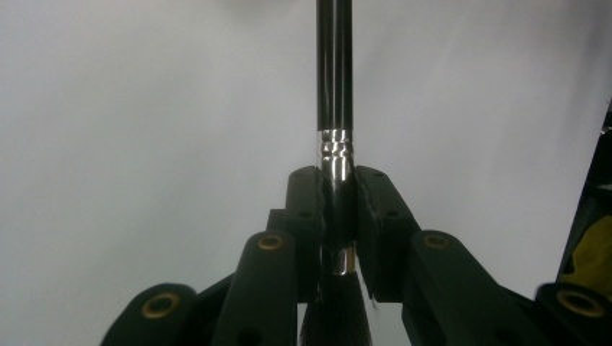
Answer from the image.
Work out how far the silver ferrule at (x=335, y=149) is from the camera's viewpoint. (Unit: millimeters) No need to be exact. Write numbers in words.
Eighty-three millimetres.
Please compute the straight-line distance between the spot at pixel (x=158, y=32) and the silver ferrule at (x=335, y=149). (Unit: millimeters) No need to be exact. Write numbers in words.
One hundred ninety millimetres.
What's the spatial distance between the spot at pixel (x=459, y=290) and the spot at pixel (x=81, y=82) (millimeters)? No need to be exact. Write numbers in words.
Two hundred twenty-eight millimetres.
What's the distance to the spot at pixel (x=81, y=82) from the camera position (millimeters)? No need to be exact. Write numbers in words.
One hundred ninety-two millimetres.
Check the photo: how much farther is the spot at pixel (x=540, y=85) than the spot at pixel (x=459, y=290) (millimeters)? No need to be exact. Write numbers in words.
One hundred ninety-one millimetres.
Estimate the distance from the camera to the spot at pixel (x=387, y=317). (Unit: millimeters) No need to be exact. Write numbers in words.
One hundred seventy-five millimetres.
